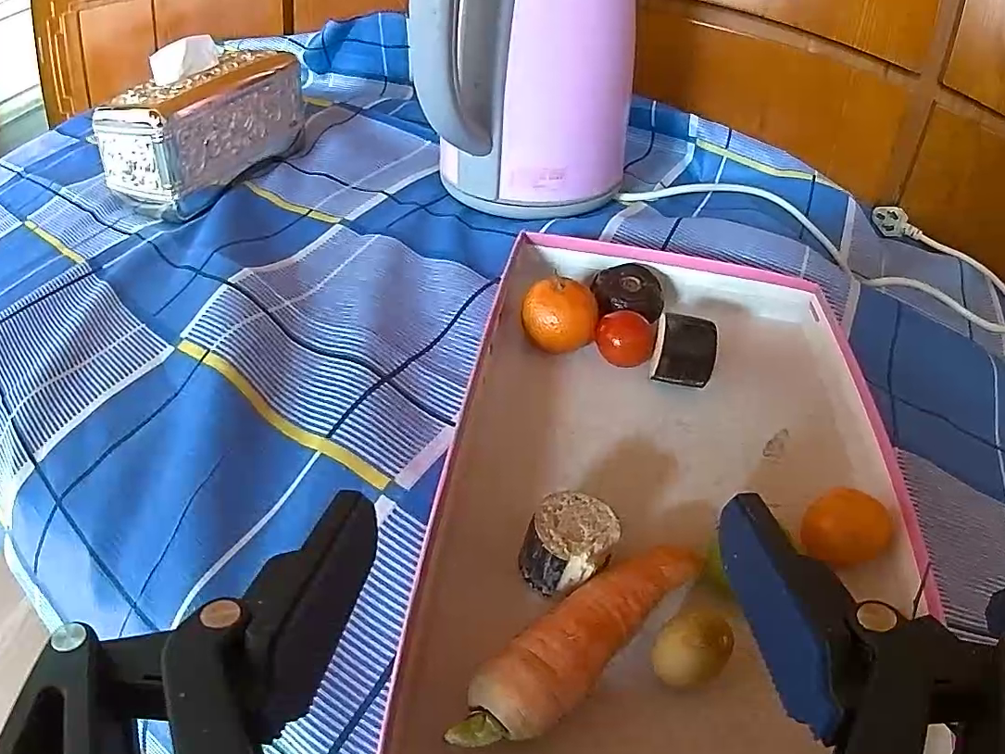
**Question:** Would it be a mistake to say the carrot is farther from the camera than the red tomato at (625, 337)?
**Answer:** yes

**Question:** To photograph it on a seamless paper sweep, which of the silver tissue box at (172, 144) or the tangerine at (559, 307) would need the longer sheet?
**Answer:** the silver tissue box

